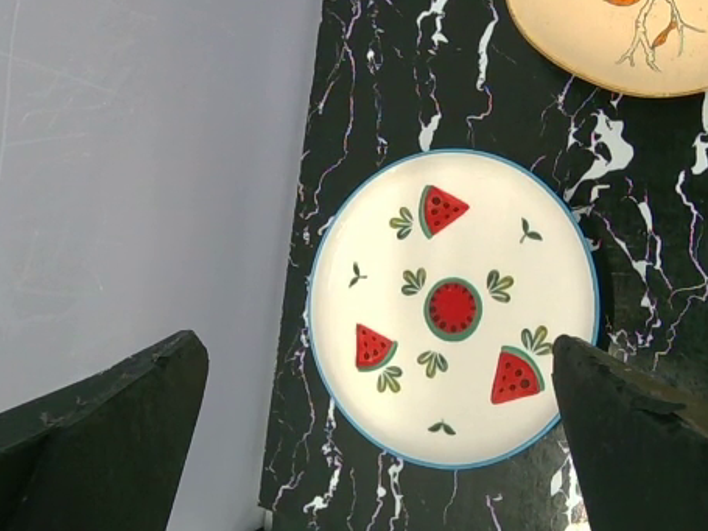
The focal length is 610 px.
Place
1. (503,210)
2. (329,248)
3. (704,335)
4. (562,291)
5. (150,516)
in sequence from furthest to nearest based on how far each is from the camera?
(329,248)
(503,210)
(562,291)
(704,335)
(150,516)

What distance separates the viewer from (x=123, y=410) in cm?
10.5

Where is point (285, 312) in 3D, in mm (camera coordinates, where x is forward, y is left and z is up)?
(486, 54, -37)

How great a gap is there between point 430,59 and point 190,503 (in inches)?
14.90

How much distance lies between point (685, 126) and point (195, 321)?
349 mm

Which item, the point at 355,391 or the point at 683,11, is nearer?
the point at 683,11

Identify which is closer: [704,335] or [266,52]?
[704,335]

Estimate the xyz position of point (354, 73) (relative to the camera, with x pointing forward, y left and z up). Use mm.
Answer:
(469, 0, 148)

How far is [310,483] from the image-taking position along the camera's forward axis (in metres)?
0.460

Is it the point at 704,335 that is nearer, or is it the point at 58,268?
the point at 704,335

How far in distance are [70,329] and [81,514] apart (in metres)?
0.313

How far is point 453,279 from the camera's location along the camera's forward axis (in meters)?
0.401

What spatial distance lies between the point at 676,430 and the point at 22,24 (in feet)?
1.207

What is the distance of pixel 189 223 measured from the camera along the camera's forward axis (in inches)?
17.24

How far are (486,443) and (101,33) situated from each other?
1.121 feet

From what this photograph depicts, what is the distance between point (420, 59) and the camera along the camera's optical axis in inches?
17.17

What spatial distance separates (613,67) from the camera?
0.343 meters

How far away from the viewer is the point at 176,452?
132mm

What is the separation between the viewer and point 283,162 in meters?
0.495

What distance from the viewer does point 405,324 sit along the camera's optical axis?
41.7 cm

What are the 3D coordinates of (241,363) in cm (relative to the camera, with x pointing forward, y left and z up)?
(49.5, 9.0, -7.9)

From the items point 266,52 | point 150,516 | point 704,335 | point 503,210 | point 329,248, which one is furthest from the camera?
point 266,52

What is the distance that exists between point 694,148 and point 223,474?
1.359 ft
